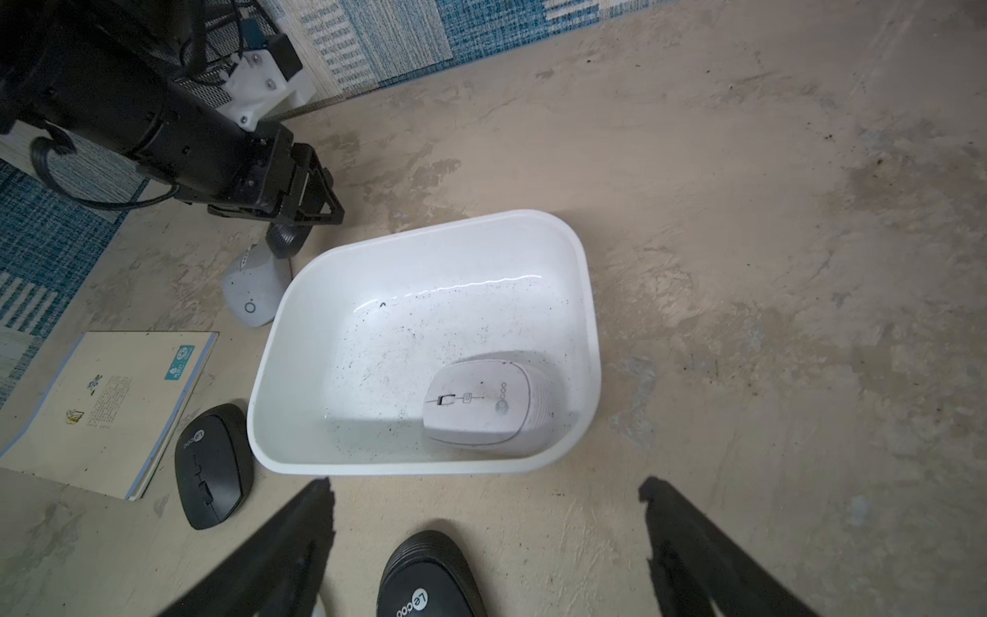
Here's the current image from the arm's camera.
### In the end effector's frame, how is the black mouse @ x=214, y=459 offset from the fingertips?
9 inches to the left, 6 inches down, 6 inches forward

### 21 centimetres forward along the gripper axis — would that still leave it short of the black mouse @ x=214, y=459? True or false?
False

